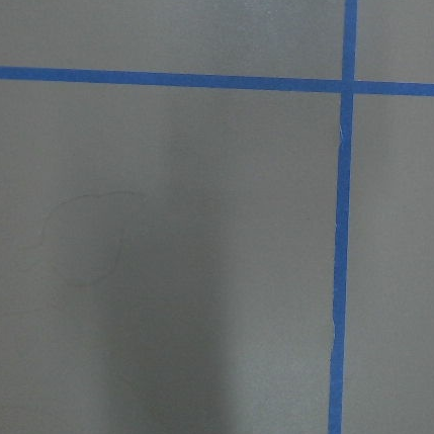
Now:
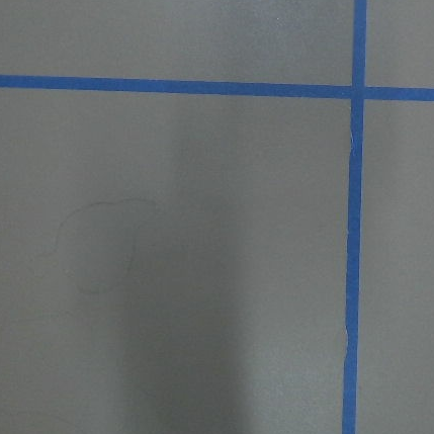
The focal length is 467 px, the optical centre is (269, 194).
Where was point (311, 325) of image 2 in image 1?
[298, 318]
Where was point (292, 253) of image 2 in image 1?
[281, 246]
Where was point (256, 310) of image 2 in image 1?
[244, 302]
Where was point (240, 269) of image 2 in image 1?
[228, 262]
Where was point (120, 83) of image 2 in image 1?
[111, 75]
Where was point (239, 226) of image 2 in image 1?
[228, 218]
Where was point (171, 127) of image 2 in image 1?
[161, 120]
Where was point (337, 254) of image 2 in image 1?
[325, 248]
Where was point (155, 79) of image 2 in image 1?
[145, 71]
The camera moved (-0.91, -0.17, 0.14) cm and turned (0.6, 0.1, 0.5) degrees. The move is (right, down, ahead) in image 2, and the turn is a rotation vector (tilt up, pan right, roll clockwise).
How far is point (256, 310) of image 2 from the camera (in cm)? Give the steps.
Match in image 1: (244, 302)
Lens distortion: small
Without the rotation = (244, 302) rotated by (-0.6, -0.1, -0.5) degrees = (244, 307)
Disparity in x = 244 - 256 = -12 px
Pixels from centre = 244 - 269 = -25 px
Depth = (focal length * move right - pixels from centre * move ahead) / disparity = (467 * (-0.91) - (-25) * 0.14) / (-12) = (-424.97 - (-3.5)) / (-12) = -421.47 / (-12) = 35.1 cm
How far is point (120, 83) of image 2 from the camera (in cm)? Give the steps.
Match in image 1: (111, 75)
Lens distortion: small
Without the rotation = (111, 75) rotated by (-0.6, -0.1, -0.5) degrees = (109, 82)
Disparity in x = 109 - 120 = -11 px
Pixels from centre = 109 - 269 = -160 px
Depth = (focal length * move right - pixels from centre * move ahead) / disparity = (467 * (-0.91) - (-160) * 0.14) / (-11) = (-424.97 - (-22.4)) / (-11) = -402.57 / (-11) = 36.6 cm
